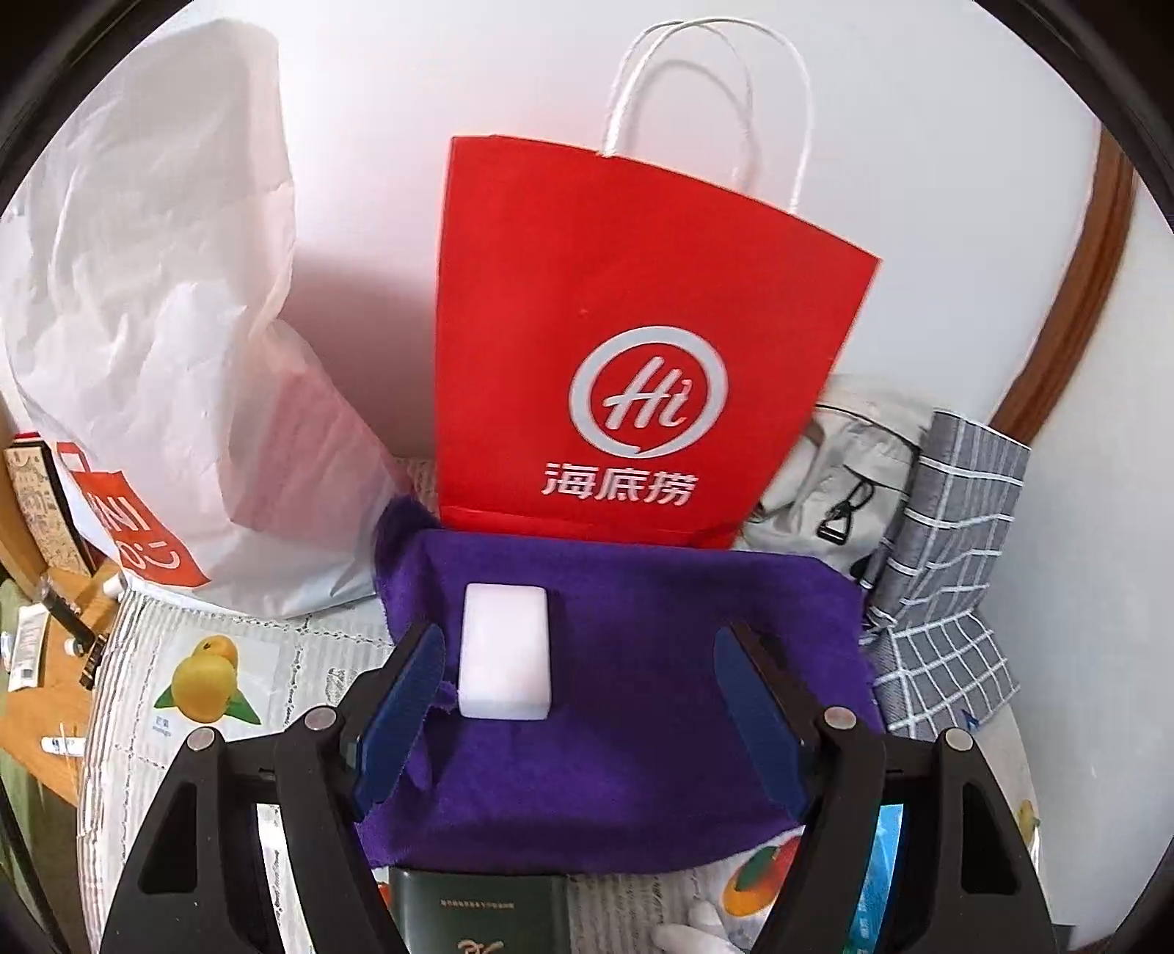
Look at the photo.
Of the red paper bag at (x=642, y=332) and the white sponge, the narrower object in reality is the white sponge.
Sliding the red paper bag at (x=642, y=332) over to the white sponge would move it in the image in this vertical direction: down.
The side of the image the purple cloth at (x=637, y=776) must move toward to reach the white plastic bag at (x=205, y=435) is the left.
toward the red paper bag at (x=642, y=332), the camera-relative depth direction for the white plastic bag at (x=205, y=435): farther
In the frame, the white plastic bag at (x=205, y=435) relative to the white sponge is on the left.
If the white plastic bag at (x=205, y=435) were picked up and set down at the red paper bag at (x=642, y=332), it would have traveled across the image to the right.
